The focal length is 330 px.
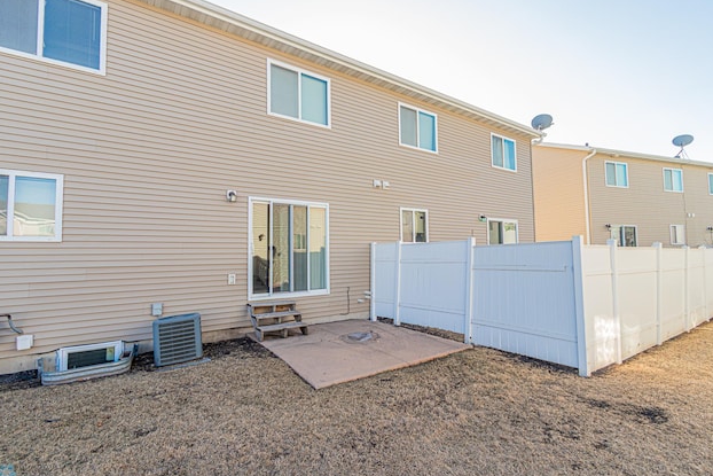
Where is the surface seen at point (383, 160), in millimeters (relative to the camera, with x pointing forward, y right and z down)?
(8130, 665, -1920)

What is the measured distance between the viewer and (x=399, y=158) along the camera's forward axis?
27.6 ft

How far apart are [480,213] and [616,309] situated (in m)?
5.84

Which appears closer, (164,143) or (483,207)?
(164,143)

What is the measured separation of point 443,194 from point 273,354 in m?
6.40

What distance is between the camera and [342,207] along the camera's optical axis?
7349mm

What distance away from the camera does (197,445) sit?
103 inches

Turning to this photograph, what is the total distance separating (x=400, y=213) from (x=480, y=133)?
170 inches

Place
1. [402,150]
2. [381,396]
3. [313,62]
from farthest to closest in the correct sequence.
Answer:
[402,150] > [313,62] > [381,396]

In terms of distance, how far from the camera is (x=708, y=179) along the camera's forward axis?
17.7 meters

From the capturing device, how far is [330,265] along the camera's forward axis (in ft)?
23.3

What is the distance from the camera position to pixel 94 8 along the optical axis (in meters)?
5.00

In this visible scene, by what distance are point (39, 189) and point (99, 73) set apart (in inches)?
75.7

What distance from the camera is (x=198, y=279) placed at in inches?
221

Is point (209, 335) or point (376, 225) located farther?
point (376, 225)

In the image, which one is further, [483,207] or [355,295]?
[483,207]

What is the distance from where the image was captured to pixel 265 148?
6.41 meters

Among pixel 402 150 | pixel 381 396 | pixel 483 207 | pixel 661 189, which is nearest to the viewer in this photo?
pixel 381 396

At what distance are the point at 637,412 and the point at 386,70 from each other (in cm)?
767

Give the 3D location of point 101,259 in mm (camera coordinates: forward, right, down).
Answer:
(4862, -3743, 320)

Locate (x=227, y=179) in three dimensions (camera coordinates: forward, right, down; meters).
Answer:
(5.95, -2.32, -1.05)

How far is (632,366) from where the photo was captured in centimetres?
454

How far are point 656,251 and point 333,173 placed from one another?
6.12m
